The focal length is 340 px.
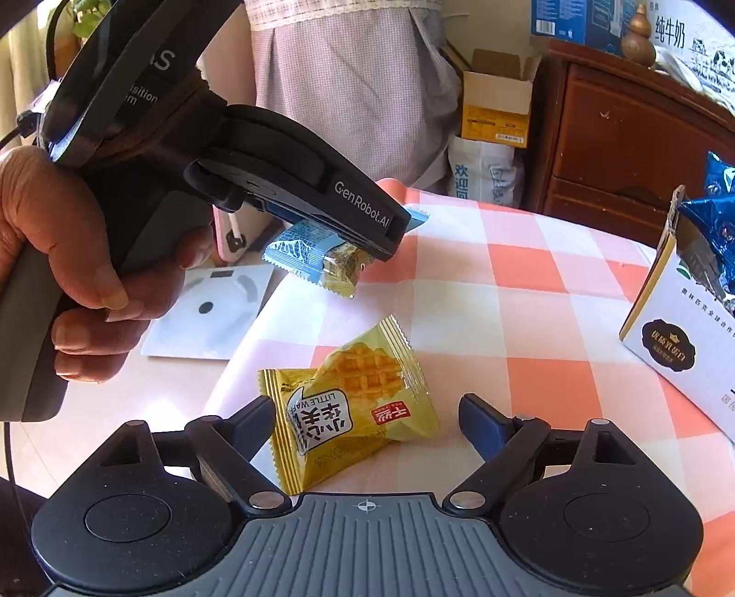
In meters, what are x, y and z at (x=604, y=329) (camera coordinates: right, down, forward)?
(0.154, 0.007, 0.187)

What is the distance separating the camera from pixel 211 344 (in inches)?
23.24

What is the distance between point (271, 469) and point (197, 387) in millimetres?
470

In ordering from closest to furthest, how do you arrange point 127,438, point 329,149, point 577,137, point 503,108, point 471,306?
1. point 127,438
2. point 329,149
3. point 471,306
4. point 577,137
5. point 503,108

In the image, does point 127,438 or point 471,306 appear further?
point 471,306

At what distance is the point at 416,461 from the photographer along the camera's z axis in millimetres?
145

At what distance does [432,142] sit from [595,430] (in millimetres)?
596

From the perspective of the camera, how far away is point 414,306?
0.210m

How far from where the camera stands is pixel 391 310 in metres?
0.208

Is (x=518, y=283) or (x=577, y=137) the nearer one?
(x=518, y=283)

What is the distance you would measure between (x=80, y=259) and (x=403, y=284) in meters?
0.185

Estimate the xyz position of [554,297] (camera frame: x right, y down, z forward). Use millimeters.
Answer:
(125, -14, 208)

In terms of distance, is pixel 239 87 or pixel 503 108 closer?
pixel 503 108

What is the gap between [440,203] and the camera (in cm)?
29.7

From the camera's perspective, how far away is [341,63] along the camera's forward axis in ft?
1.391

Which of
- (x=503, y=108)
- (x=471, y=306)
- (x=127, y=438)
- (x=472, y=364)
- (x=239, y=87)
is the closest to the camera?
(x=127, y=438)

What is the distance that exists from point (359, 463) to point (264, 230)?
80.3 centimetres

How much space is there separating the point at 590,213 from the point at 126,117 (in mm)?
586

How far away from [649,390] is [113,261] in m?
0.268

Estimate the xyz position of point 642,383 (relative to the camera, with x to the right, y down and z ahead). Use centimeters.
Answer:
(16.5, 3.9, 15.6)

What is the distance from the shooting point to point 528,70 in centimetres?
51.5

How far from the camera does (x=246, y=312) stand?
25.25 inches

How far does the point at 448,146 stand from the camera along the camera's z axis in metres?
0.601
